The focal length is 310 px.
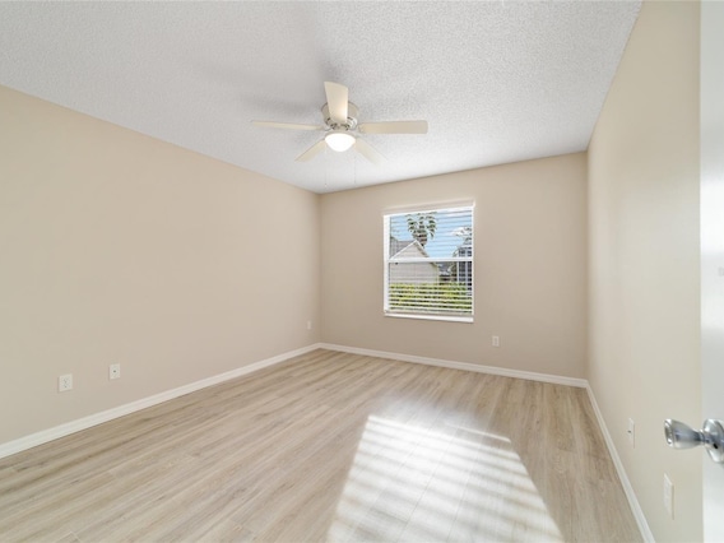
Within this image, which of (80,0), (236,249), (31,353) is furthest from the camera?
(236,249)

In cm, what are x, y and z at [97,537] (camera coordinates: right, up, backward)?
(-125, -125, -145)

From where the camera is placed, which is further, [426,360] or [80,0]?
[426,360]

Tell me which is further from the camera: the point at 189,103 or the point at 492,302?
the point at 492,302

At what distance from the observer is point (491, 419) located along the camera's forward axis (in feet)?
8.65

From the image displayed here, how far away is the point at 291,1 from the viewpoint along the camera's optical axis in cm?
152

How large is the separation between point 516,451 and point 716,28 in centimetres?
234

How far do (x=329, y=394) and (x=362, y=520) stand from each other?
1.65 m

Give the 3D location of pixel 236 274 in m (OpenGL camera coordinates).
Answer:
(-1.53, -0.04, -3.78)

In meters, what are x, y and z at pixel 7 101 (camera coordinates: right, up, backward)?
(-2.46, 1.18, -2.12)

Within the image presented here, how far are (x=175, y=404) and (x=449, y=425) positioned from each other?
2.48 metres

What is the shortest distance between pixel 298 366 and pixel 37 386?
2.45m

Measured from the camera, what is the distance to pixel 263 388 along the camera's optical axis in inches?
131

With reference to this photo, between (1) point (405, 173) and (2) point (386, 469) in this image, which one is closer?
(2) point (386, 469)

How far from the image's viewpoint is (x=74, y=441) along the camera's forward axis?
7.43 ft

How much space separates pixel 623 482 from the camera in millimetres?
1807

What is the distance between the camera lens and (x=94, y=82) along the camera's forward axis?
2.11 m

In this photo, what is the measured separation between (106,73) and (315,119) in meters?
1.42

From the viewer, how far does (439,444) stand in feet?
7.47

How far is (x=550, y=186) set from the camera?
355 centimetres

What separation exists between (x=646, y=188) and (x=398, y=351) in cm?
347

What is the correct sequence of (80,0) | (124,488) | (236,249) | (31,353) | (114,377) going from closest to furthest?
(80,0) < (124,488) < (31,353) < (114,377) < (236,249)

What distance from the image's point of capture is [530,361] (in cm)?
366
